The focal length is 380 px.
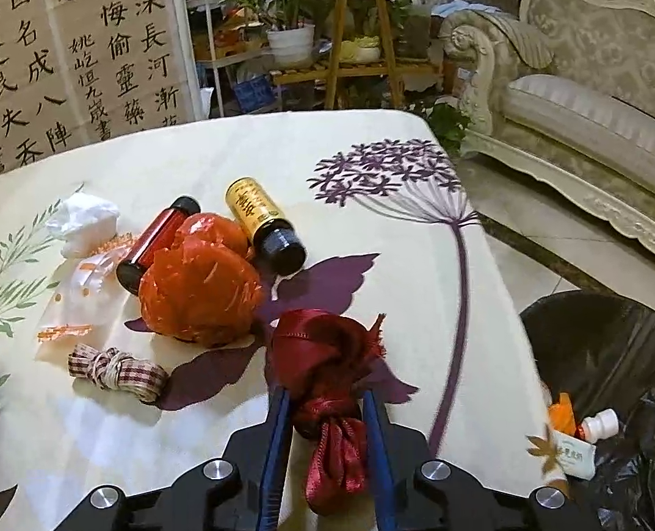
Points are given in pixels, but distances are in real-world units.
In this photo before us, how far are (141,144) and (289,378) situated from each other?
13.45 inches

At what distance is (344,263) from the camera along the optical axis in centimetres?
19.3

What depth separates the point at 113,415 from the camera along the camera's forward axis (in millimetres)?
132

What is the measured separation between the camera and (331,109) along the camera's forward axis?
3.726 feet

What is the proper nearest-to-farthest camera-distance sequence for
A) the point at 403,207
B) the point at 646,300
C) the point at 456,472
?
the point at 456,472, the point at 403,207, the point at 646,300

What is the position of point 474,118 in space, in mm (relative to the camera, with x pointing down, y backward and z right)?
(-622, -1396, 598)

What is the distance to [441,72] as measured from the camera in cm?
237.5

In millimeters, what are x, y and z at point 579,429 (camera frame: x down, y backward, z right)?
(136, -251, 221)

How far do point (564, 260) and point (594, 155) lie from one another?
0.413 metres

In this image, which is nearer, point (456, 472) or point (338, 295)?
point (456, 472)

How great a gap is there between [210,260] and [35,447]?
0.122 m

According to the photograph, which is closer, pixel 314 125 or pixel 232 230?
pixel 232 230

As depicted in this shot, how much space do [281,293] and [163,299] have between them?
6.0 cm

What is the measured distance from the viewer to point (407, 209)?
22.5cm

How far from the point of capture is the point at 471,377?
0.456 feet

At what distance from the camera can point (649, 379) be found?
0.239 m

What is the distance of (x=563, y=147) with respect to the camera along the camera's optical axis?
3.847 feet

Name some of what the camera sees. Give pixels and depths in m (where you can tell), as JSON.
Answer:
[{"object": "white tissue", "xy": [84, 219], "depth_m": 0.188}, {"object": "red bottle", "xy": [154, 246]}, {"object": "clear wrapper", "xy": [84, 292]}, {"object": "black bag", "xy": [652, 402]}, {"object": "cream sofa", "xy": [633, 115]}, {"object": "checked ribbon knot", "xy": [118, 371], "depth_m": 0.134}]
